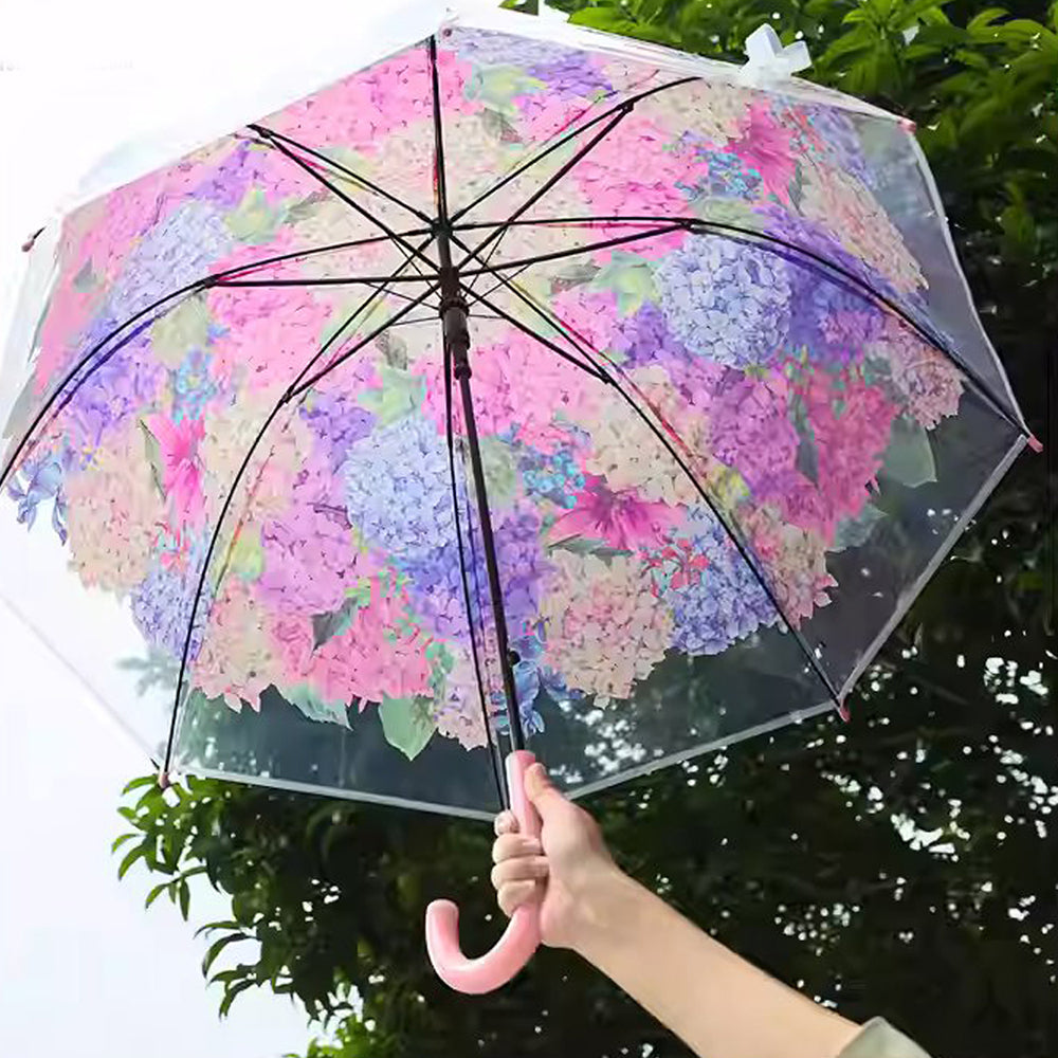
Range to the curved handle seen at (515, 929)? roughly 1.17 m
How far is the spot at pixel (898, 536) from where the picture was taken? roughly 1.44 m
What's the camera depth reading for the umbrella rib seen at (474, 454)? roughly 1.36 m
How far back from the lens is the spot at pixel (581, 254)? roughly 1.45 m
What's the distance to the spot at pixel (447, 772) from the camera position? roughly 1.52 m
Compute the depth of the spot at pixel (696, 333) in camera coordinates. roughly 1.43 m
